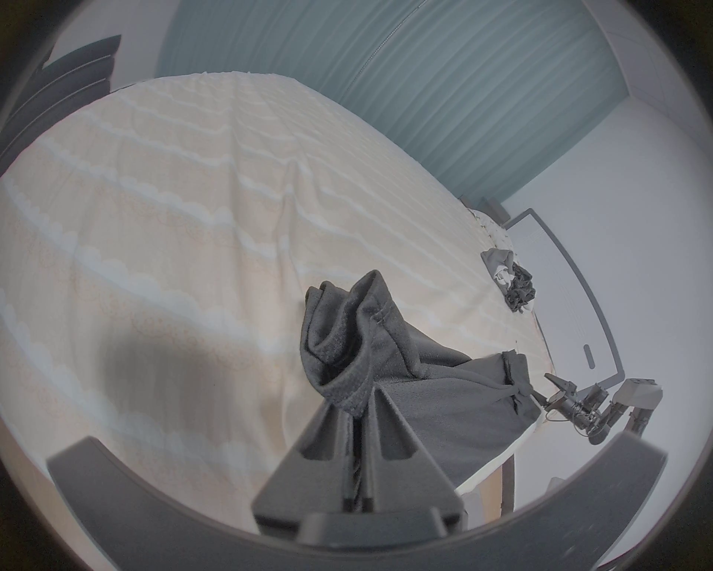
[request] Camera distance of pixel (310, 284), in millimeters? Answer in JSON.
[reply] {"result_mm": 161}
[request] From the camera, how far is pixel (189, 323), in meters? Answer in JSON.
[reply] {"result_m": 0.09}
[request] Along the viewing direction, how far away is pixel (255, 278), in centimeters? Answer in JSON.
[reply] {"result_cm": 13}
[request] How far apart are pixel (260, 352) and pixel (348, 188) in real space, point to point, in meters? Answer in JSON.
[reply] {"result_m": 0.28}
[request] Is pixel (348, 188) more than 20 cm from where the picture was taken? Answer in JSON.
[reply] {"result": true}
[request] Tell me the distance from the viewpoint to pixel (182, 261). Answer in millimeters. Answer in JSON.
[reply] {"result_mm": 104}
